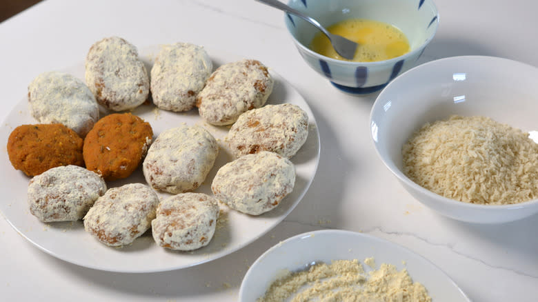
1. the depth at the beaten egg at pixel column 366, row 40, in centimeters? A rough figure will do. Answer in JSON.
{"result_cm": 64}
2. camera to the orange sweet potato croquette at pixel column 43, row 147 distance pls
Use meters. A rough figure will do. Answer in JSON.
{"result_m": 0.57}
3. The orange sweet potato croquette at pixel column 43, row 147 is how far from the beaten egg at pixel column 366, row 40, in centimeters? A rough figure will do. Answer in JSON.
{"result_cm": 29}
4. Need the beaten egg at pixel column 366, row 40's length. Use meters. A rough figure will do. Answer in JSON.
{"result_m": 0.08}
